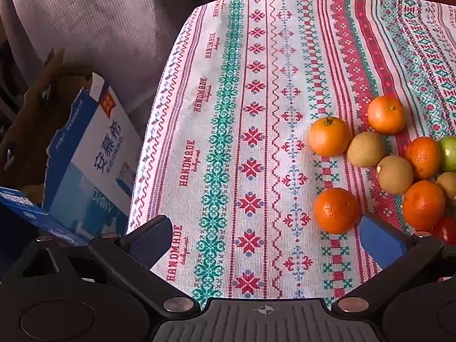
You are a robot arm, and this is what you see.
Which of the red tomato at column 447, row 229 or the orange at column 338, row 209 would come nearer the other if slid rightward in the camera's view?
the orange
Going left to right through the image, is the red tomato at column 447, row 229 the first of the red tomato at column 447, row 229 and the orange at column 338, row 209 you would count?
no
